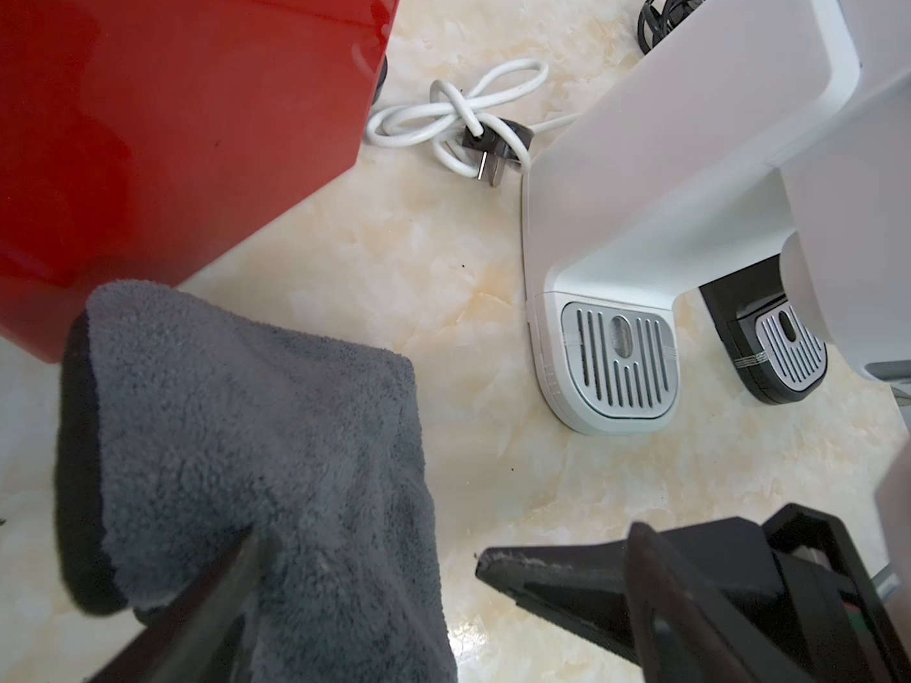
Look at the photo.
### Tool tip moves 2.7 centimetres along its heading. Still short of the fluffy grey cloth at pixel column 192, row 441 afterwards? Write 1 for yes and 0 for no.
0

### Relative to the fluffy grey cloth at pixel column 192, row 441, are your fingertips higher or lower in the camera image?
lower

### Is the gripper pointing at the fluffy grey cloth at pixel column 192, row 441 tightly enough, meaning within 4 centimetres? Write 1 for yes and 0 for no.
0

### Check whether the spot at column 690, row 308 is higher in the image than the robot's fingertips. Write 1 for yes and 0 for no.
1

